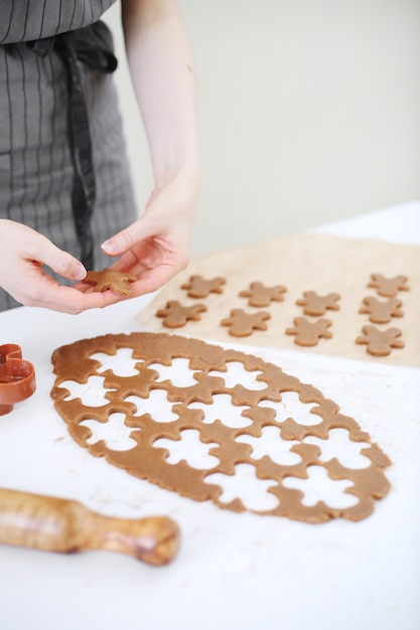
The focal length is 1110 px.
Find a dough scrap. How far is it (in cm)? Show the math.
Pixel: (215, 432)
Opposite edges: (54, 368), (387, 483)
Size in pixels = sqrt((387 - 54)**2 + (483 - 368)**2) = 352 px
Real size ~ 31.7 cm
Depth = focal length * real size / size in pixels = 1110 * 31.7 / 352 = 100.0 cm
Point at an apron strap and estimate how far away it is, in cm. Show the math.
Pixel: (80, 134)
Opposite edges: (80, 29), (88, 269)
Size in pixels = sqrt((88 - 80)**2 + (269 - 29)**2) = 240 px
Real size ~ 27.1 cm
Depth = focal length * real size / size in pixels = 1110 * 27.1 / 240 = 125.3 cm
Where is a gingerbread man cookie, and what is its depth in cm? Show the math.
Pixel: (111, 281)
Opposite edges: (85, 277), (135, 281)
Size in pixels = sqrt((135 - 85)**2 + (281 - 277)**2) = 50 px
Real size ~ 5.1 cm
Depth = focal length * real size / size in pixels = 1110 * 5.1 / 50 = 113.2 cm
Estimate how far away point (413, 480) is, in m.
0.930
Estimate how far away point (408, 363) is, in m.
1.105
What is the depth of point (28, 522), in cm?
83.9
